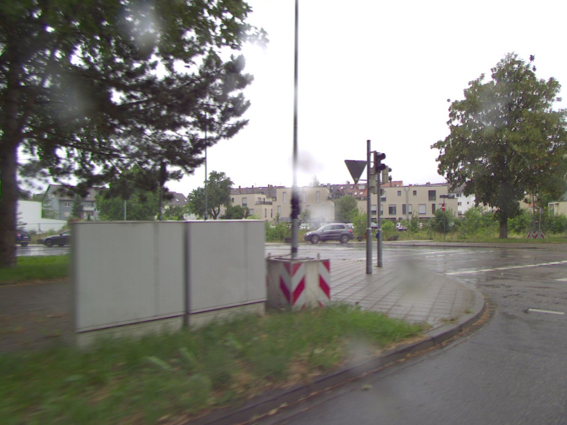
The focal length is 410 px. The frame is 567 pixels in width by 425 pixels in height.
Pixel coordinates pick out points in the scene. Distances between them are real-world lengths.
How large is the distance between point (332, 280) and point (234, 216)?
418 centimetres

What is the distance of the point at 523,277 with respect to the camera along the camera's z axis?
389 inches

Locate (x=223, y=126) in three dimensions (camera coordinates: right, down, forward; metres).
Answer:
(-1.86, -2.57, 12.93)

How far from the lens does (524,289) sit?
322 inches

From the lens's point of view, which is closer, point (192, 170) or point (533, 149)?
point (192, 170)

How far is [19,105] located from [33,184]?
7.68 ft

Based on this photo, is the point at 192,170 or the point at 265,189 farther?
the point at 192,170

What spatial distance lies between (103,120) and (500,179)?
2664 centimetres

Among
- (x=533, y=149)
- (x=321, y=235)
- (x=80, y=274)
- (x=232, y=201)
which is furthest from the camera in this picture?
(x=321, y=235)

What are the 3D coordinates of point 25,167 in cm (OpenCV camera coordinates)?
(-819, -140, 1352)

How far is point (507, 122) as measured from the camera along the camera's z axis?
27031mm

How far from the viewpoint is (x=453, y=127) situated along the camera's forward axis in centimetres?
2893

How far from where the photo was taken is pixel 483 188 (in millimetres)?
28270

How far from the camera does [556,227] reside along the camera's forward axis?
4774 centimetres

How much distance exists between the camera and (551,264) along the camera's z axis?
41.2ft

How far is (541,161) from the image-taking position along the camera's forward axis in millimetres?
27923

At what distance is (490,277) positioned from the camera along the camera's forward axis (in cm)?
1025

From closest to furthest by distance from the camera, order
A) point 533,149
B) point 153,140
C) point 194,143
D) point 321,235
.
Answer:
point 153,140
point 194,143
point 533,149
point 321,235

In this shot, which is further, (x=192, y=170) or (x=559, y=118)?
(x=559, y=118)

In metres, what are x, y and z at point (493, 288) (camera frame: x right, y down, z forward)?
(4.38, 1.52, 8.39)

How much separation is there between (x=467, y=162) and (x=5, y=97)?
25.2 m

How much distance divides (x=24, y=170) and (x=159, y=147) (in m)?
4.55

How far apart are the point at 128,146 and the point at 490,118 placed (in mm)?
26392
